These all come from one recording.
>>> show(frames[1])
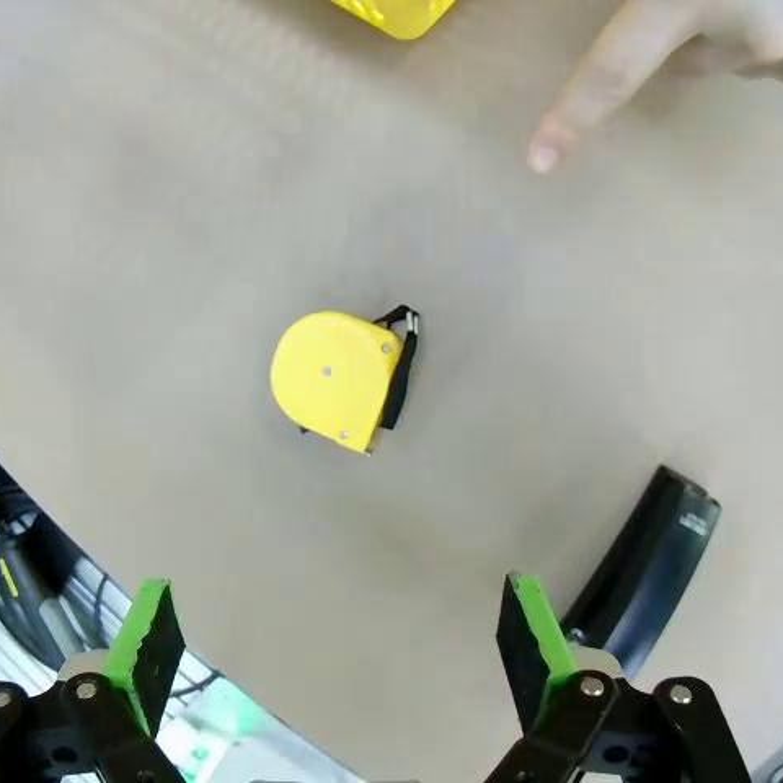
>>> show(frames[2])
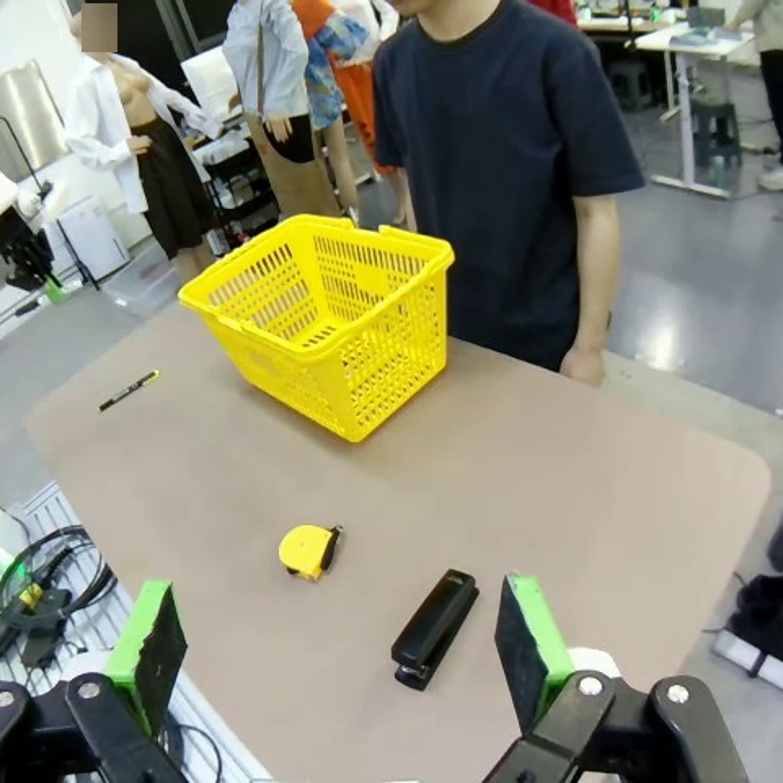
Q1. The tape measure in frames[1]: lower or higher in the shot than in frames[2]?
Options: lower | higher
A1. higher

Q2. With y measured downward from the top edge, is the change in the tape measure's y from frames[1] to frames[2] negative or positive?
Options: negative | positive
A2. positive

